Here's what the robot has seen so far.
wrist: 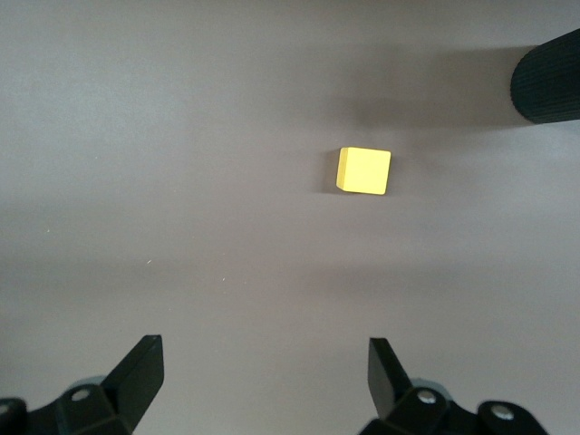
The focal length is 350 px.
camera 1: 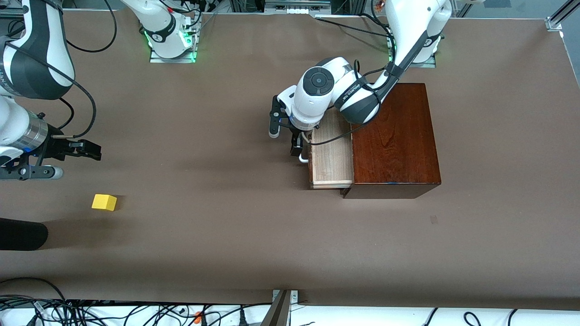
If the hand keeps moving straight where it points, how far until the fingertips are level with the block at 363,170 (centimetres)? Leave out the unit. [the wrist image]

24.4

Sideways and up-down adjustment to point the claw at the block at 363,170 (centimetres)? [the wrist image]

right by 9.4, up by 8.6

